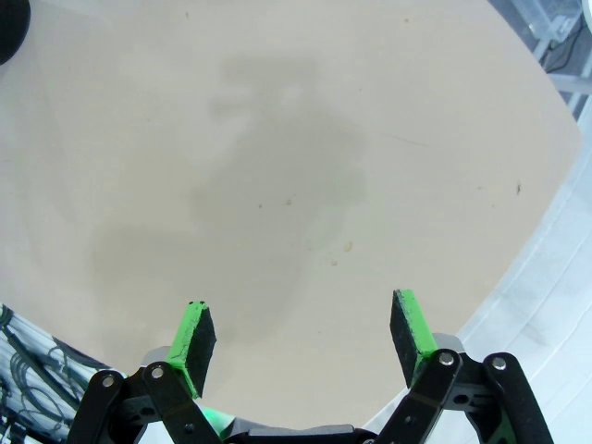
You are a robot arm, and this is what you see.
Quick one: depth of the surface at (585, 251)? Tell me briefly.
Approximately 41.5 inches.
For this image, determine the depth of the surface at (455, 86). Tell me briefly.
Somewhere near 11.5 inches.
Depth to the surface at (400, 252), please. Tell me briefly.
13.8 inches from the camera.
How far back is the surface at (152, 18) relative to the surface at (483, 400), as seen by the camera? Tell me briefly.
It's 5.8 inches deeper.
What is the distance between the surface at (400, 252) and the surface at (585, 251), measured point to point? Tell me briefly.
Just about 52.6 inches.
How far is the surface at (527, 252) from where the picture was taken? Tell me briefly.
It's about 52.5 inches away.
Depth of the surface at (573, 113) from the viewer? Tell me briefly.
It's 51.3 inches away.
